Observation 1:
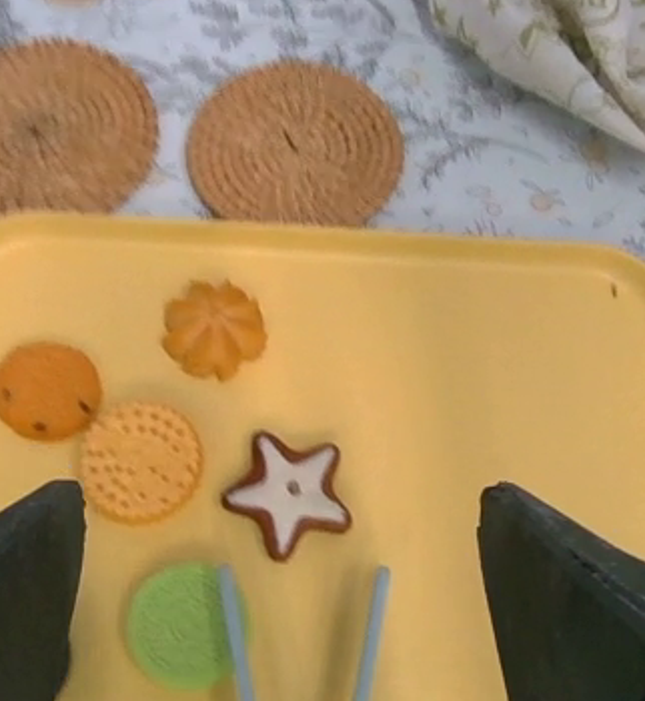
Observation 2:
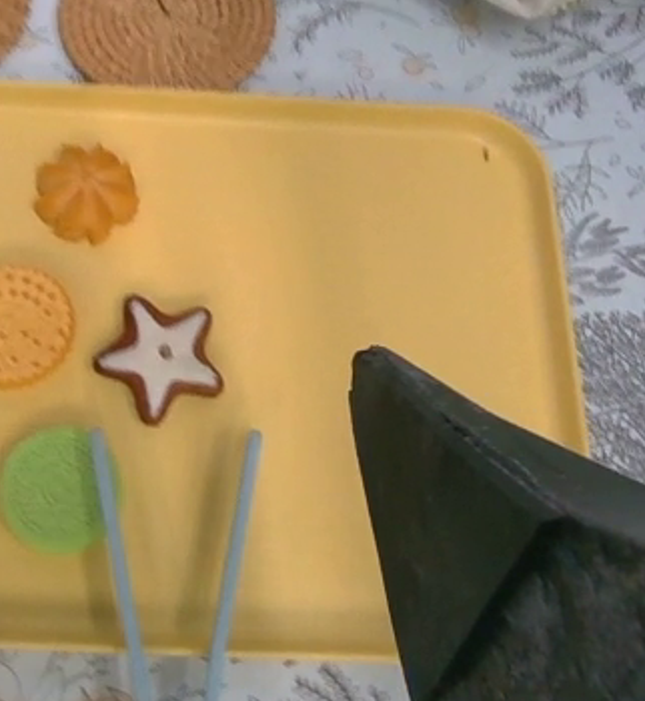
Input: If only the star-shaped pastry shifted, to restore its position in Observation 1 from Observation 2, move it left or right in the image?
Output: right
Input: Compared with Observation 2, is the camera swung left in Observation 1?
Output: yes
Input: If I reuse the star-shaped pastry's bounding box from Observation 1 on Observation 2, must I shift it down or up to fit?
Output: up
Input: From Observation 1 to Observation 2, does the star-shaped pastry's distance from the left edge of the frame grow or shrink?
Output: shrink
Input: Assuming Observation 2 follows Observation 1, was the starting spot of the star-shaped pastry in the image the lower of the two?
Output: yes
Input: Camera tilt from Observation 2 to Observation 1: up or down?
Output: up
